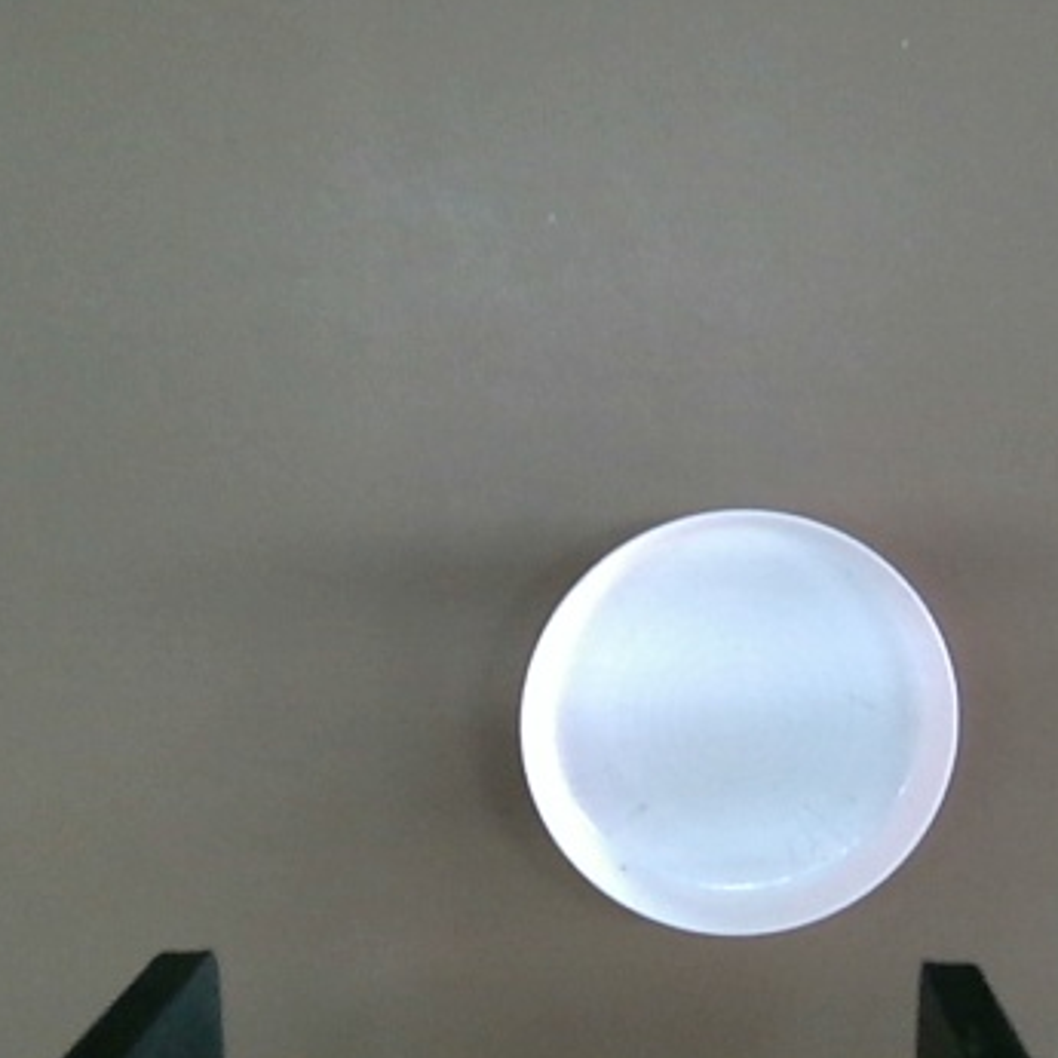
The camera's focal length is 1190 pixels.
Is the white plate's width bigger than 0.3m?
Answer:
Nope.
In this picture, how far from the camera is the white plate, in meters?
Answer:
0.515m.
